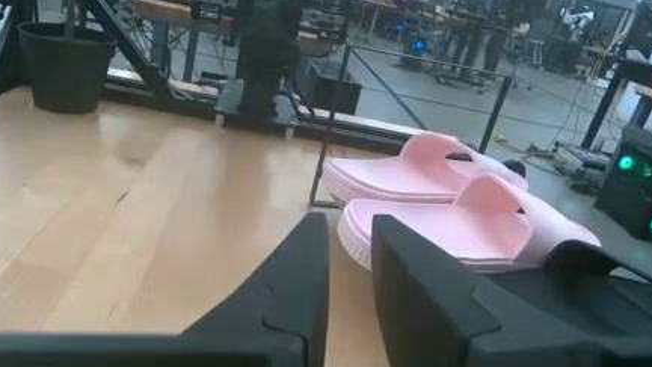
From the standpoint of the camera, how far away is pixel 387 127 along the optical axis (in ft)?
2.792

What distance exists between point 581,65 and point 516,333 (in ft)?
15.999

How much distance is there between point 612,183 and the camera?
11.217ft

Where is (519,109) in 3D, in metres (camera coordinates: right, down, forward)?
(1.745, -0.672, 4.513)

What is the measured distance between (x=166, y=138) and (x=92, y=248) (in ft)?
0.870

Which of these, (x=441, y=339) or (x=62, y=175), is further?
(x=62, y=175)

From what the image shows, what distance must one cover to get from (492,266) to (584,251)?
69 mm

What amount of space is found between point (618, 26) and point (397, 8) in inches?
71.82

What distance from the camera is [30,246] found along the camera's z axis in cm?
36.8

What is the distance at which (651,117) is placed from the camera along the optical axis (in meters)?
3.647

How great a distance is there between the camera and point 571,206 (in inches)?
131.97

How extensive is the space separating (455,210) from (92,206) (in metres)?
0.332

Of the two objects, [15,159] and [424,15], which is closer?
[15,159]

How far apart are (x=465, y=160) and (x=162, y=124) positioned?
0.403 meters

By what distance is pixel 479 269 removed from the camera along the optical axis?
1.240 ft

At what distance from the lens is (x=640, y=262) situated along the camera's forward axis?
277.4 centimetres

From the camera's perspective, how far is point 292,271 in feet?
0.262

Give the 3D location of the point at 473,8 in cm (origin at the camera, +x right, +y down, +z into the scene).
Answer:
(129.8, -155.2, 436.9)

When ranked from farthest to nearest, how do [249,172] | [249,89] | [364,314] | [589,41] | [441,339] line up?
[589,41], [249,89], [249,172], [364,314], [441,339]

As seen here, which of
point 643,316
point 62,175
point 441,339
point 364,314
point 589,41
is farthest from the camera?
point 589,41

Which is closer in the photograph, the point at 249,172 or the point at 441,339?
the point at 441,339

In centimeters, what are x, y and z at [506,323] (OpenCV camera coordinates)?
(2.3, 1.8, 6.6)

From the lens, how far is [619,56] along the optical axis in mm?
3794
